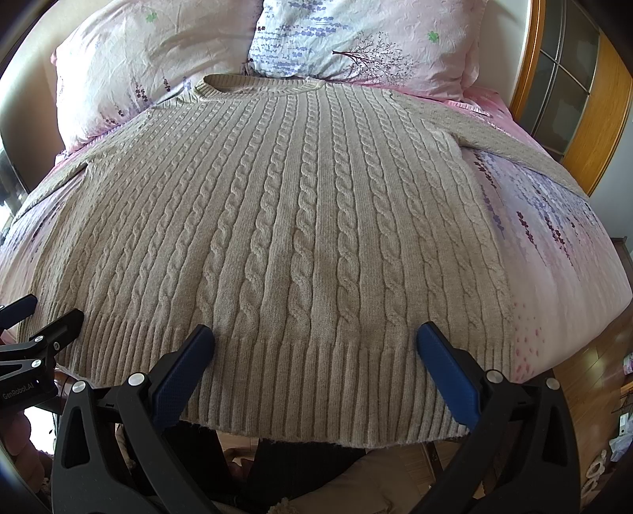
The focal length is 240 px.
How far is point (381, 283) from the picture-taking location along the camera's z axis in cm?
12.5

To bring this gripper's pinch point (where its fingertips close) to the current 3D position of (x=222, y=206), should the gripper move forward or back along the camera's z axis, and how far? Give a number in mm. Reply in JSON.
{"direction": "forward", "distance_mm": 32}

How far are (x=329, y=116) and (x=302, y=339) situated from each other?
25.1cm

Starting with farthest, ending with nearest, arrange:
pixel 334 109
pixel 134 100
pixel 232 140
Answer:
pixel 134 100, pixel 334 109, pixel 232 140

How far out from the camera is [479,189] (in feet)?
0.545

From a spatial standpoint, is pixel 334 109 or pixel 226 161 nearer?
pixel 226 161

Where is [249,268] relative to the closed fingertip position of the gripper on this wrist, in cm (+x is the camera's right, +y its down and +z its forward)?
(-3.8, -3.0, 0.1)

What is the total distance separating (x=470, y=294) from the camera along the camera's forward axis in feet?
0.393

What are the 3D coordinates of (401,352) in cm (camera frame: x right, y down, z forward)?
(4.1, 4.5, 10.4)

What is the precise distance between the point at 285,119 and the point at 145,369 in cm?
27.3

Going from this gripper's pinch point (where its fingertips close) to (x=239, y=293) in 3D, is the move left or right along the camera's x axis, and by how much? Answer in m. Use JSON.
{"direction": "left", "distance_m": 0.041}

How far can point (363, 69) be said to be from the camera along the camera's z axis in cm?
31.6

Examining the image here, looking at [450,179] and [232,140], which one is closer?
[450,179]

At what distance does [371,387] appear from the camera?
0.097 metres

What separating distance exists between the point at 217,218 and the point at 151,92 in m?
0.397

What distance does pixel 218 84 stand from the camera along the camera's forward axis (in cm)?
32.7

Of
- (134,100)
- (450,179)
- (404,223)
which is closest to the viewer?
(404,223)

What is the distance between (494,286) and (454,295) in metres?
0.032

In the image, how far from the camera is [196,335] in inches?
3.71

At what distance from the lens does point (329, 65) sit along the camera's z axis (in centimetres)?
31.7

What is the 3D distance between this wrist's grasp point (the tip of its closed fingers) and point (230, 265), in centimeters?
5.8

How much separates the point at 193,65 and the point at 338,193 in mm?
386

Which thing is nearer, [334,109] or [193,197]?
[193,197]

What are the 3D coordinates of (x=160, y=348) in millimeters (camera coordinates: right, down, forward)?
(-82, 48, 103)

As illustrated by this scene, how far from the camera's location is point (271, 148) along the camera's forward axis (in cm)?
20.7

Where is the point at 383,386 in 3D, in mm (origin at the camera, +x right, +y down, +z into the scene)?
(31, 59, 96)

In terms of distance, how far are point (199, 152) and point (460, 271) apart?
9.80 inches
